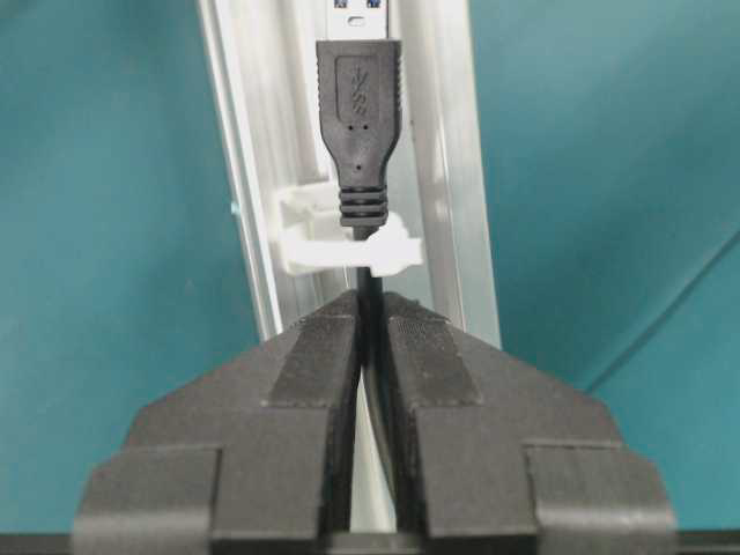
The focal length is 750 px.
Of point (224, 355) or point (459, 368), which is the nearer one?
point (459, 368)

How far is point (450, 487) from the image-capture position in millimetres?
73

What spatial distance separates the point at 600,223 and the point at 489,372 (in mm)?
154

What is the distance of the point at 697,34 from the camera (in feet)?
0.77

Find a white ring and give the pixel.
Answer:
(345, 237)

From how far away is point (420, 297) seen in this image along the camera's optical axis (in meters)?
0.19

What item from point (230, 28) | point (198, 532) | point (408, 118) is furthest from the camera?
point (408, 118)

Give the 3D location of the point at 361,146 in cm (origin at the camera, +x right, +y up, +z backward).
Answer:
(-0.1, 2.7, -14.5)

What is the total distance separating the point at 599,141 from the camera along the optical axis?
0.23m

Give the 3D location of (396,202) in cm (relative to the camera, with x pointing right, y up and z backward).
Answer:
(0.8, 2.1, -18.5)

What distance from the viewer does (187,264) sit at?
19.8cm

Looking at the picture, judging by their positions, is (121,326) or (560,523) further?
(121,326)

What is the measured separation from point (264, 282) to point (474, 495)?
0.13 metres

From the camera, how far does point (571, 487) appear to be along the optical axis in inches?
2.87

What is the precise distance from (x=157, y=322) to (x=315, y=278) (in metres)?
0.05

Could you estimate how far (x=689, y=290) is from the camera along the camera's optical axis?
0.26 meters

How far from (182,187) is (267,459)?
0.425 feet

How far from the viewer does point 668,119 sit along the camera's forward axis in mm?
239
